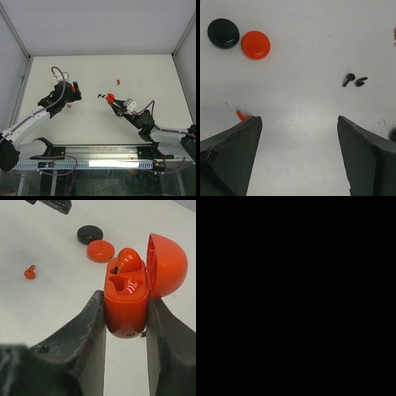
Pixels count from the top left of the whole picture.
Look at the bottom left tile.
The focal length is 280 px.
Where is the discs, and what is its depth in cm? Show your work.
Location: (100, 249)
Endpoints: (87, 251), (114, 251)
Size in pixels = 114 − 87 = 27 px
Real size ≈ 4.7 cm
Distance from the camera = focal length × real size ÷ size in pixels = 280 × 4.7 ÷ 27 = 48.7 cm
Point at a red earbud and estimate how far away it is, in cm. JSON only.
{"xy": [130, 261], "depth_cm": 13.8}
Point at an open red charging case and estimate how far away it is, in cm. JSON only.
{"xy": [127, 298], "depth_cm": 11.8}
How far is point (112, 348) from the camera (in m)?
0.347
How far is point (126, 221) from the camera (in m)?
0.621
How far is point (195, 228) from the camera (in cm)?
64.8
